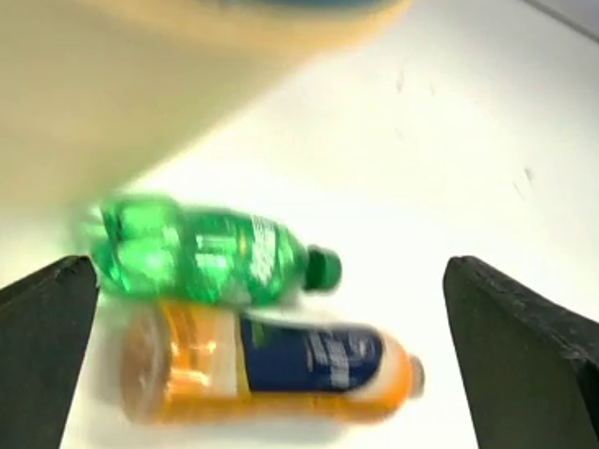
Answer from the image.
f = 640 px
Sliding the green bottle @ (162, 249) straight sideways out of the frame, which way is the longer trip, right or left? right
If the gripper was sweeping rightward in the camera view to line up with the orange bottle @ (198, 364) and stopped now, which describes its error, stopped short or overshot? overshot
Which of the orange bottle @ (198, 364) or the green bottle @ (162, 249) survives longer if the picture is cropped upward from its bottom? the green bottle
